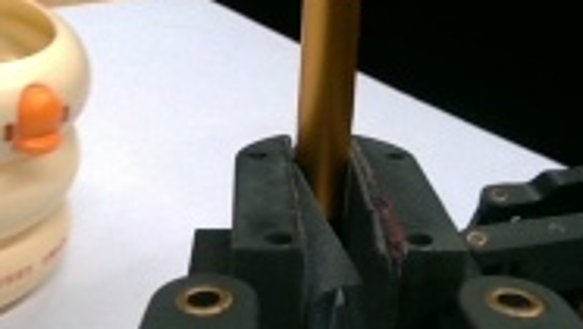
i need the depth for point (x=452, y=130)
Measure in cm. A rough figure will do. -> 53
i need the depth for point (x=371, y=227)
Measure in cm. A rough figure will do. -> 9
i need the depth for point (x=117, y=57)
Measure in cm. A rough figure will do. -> 47
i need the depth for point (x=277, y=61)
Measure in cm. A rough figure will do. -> 56
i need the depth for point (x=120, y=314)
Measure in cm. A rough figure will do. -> 27
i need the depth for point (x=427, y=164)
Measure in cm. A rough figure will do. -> 46
